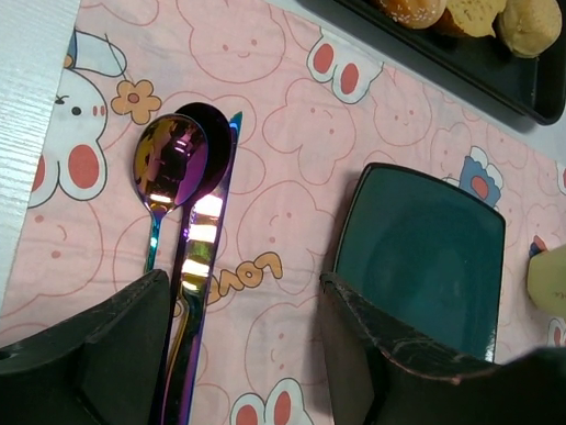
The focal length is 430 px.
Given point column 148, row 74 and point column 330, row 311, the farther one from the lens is point column 148, row 74.
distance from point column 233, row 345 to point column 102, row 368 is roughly 17.9 centimeters
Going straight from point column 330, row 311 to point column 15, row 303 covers 16.0 centimeters.
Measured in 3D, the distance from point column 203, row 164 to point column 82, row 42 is 8.9 centimeters.
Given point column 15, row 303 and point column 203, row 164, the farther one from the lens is point column 203, row 164.
